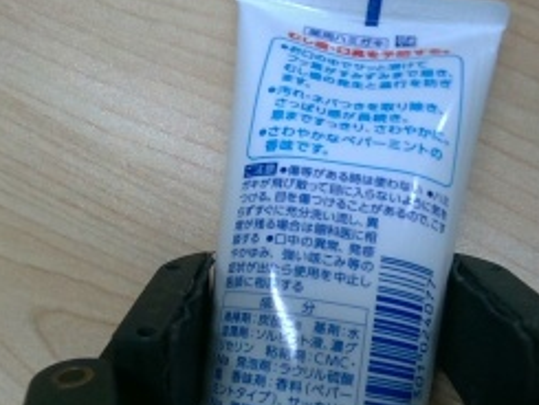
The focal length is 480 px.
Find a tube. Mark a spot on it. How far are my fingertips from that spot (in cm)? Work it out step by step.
Where the fingertips would meet: pixel (322, 285), depth ≈ 11.2 cm
Tube: pixel (337, 258), depth ≈ 8.3 cm
Ahead = object depth - fingertip depth = 8.3 - 11.2 = -2.9 cm
Right of the fingertips ≈ 0.0 cm
Down from the fingertips ≈ -0.6 cm
Distance = √(ahead² + right² + down²) = √((-2.9)² + 0.0² + (-0.6)²) = 3.0 cm
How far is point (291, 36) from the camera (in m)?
0.106
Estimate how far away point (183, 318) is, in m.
0.072
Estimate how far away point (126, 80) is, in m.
0.120
